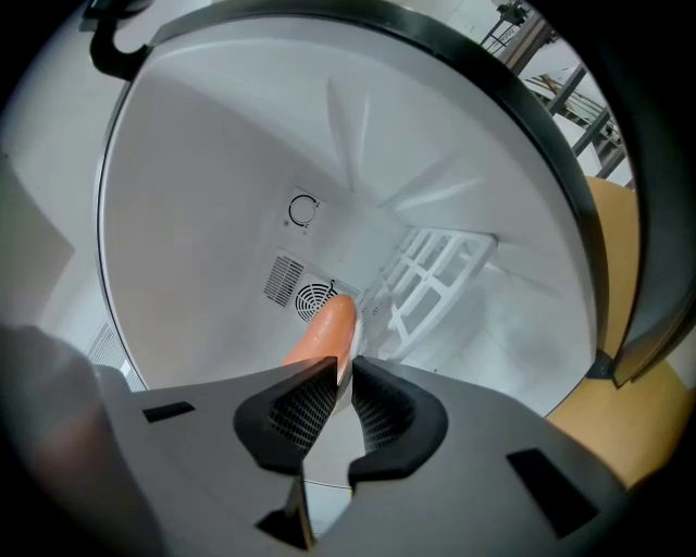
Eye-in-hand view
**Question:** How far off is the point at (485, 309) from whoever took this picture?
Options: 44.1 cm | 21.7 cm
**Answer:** 21.7 cm

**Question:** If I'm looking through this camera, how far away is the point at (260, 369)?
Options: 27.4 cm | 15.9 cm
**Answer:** 27.4 cm

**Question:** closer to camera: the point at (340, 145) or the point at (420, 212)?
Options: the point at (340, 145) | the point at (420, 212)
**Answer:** the point at (340, 145)

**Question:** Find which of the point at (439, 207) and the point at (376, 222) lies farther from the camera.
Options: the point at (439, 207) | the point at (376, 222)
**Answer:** the point at (376, 222)

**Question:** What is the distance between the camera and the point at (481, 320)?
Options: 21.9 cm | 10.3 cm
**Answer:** 21.9 cm

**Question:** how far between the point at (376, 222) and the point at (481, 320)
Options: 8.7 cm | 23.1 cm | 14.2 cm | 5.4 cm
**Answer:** 23.1 cm

